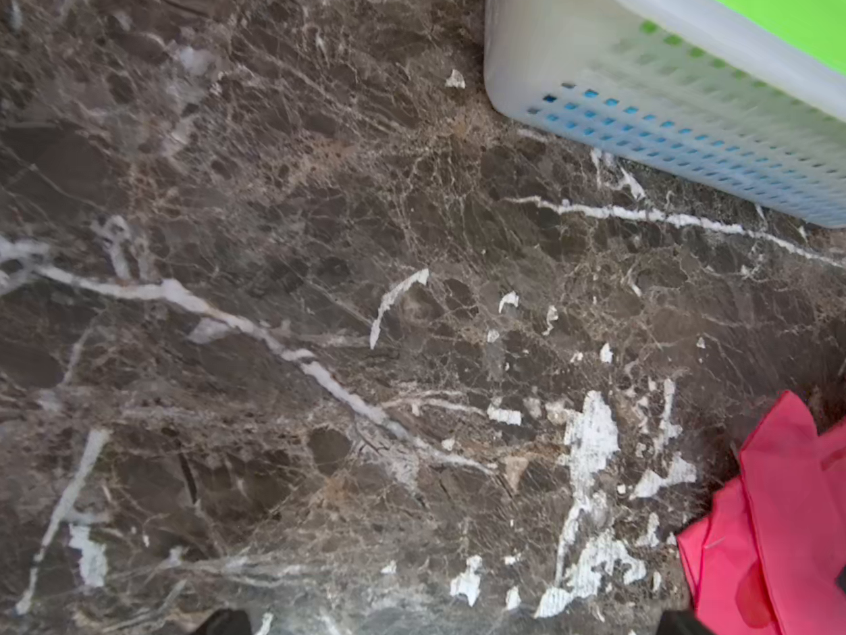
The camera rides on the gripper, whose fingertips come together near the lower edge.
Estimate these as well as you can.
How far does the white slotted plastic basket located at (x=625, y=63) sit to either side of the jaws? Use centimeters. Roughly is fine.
6 right
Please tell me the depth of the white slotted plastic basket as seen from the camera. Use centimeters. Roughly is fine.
16
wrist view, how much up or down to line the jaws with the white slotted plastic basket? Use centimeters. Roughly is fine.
11 up
